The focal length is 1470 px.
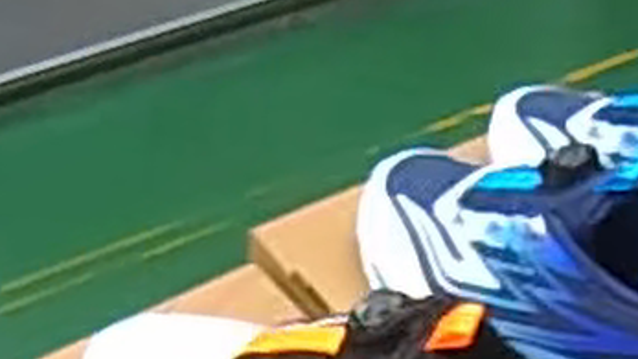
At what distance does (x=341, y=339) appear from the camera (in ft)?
1.921

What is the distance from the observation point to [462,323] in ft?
1.781

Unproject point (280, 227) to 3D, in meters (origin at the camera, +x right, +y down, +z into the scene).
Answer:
(-0.020, 0.025, 0.777)

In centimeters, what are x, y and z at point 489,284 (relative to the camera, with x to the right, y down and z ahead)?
(7.9, 4.9, 67.7)

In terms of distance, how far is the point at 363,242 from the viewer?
751 millimetres

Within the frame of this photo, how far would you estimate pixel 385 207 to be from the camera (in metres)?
0.747

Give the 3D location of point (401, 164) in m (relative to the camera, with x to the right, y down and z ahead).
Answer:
(0.043, -0.008, 0.754)

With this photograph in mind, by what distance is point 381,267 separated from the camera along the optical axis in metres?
0.744

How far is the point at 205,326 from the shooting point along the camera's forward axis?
66.2cm

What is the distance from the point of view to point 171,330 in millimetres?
664

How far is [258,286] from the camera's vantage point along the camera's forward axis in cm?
75.8

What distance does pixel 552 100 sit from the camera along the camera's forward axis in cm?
79.7
